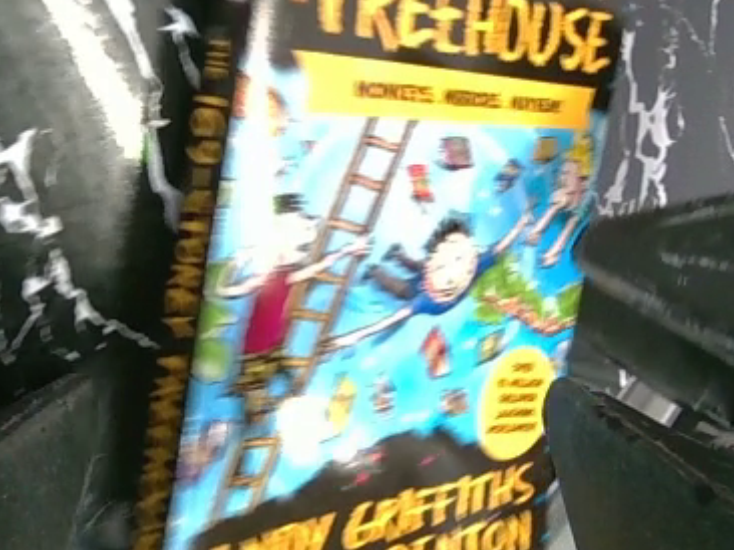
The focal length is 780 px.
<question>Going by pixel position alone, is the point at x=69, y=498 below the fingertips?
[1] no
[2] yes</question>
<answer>2</answer>
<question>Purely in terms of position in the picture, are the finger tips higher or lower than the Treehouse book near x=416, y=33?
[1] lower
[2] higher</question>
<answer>1</answer>
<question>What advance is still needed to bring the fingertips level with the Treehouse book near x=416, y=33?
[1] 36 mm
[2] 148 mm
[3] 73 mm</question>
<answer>3</answer>
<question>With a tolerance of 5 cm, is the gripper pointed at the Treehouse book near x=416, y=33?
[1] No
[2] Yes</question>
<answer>2</answer>
